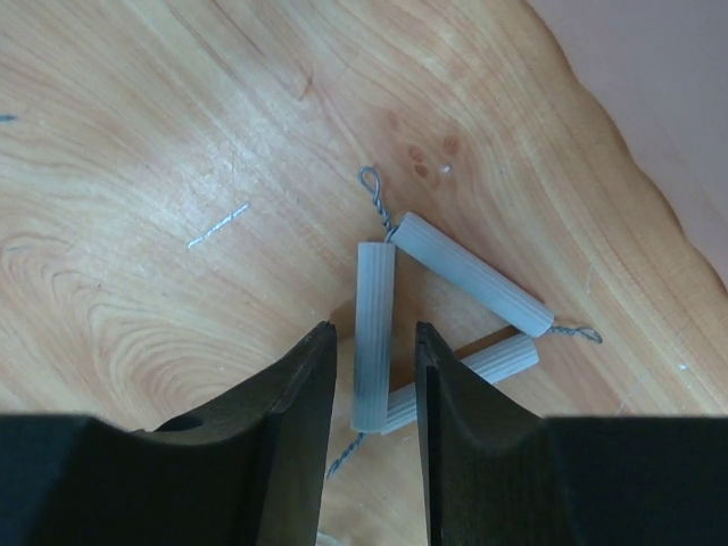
How far off is pixel column 448, row 238 from whoever took this picture?

Approximately 14.4 centimeters

What's the distance between pixel column 278, row 192 and the pale triangle at column 463, row 273?

Approximately 5.9 centimeters

Looking at this photo, what's the depth of the pale triangle at column 463, row 273?

Approximately 14.2 centimeters

depth from camera for pixel column 278, row 192

Approximately 14.5 centimeters

Kindly provide the distance between pixel column 617, row 315 and pixel column 529, row 402.

Approximately 4.0 centimeters

If you measured straight from pixel column 448, row 238 to pixel column 470, row 118 with a ruler, what would you get?

Approximately 3.5 centimeters

